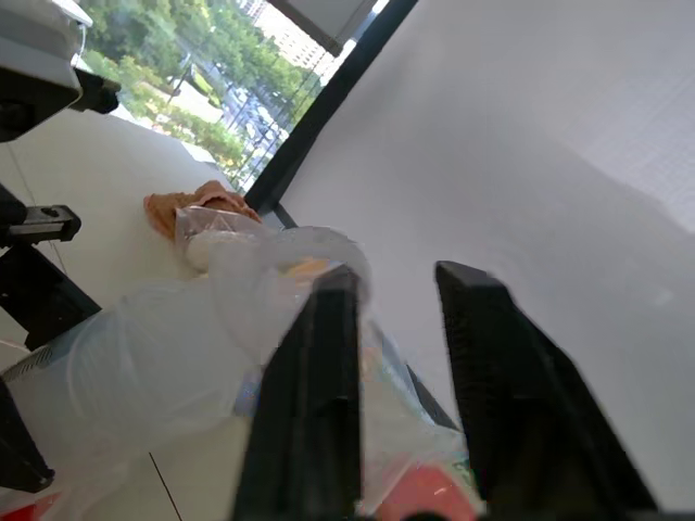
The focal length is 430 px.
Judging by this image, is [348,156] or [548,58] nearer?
[548,58]

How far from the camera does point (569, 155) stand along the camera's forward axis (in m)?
0.61

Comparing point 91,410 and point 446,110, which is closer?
point 91,410

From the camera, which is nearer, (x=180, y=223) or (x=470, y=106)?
(x=180, y=223)

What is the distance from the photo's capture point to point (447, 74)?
2.404 ft

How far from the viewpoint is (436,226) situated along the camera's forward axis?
70.3 centimetres

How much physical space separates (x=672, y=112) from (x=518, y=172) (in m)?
0.20

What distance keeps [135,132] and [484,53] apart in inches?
24.74

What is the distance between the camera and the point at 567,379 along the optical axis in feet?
0.22

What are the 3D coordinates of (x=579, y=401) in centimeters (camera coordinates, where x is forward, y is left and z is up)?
(6.5, -3.6, -2.2)

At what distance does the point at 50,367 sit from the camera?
6.46 inches

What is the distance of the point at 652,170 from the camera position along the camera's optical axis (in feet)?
1.81

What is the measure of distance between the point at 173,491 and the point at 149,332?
0.662 ft

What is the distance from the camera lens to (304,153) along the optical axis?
0.87 meters

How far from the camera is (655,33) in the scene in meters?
0.56

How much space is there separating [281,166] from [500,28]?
461 millimetres

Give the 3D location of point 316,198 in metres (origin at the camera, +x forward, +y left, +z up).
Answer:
(0.839, 0.050, 0.119)

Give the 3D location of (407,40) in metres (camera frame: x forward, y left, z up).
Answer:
(0.787, -0.120, 0.402)

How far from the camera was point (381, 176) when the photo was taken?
2.538 ft

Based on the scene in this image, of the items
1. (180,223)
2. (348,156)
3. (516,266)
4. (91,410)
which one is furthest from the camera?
(348,156)

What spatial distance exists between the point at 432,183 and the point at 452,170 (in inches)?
1.49

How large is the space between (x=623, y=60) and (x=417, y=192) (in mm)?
336

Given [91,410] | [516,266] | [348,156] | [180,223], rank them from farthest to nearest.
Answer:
1. [348,156]
2. [516,266]
3. [180,223]
4. [91,410]
